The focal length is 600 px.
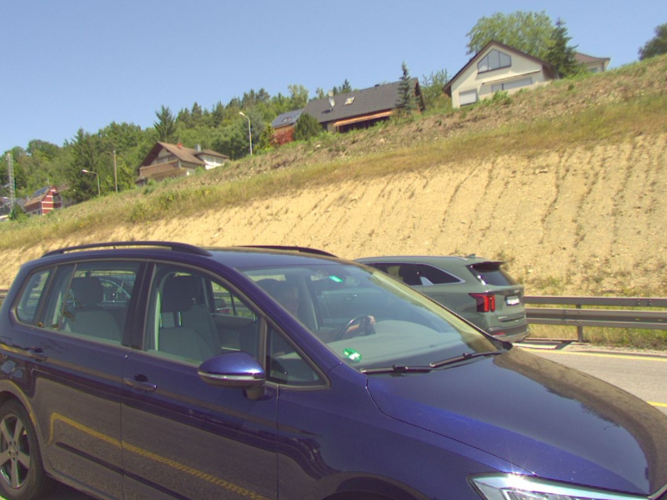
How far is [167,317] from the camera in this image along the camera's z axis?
14.7 ft

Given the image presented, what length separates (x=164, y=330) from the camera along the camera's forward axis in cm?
516

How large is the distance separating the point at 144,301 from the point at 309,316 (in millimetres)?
1274

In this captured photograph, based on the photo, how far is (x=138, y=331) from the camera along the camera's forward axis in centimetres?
523

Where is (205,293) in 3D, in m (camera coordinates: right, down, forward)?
(-1.01, 0.33, 4.65)

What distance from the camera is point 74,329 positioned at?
15.7 feet

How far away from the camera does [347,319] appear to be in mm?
4034

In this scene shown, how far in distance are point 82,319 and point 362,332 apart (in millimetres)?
1947

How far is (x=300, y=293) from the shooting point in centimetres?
413

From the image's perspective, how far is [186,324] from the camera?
4.28 m

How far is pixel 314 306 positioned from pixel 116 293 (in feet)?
4.73

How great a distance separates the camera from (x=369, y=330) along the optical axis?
13.0 feet

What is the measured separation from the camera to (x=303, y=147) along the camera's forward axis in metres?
47.3

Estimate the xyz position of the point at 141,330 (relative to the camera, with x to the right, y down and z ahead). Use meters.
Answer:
(-1.73, 0.71, 5.20)

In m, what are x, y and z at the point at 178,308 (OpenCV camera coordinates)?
(-1.18, 0.43, 4.44)

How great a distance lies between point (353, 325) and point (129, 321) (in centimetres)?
230
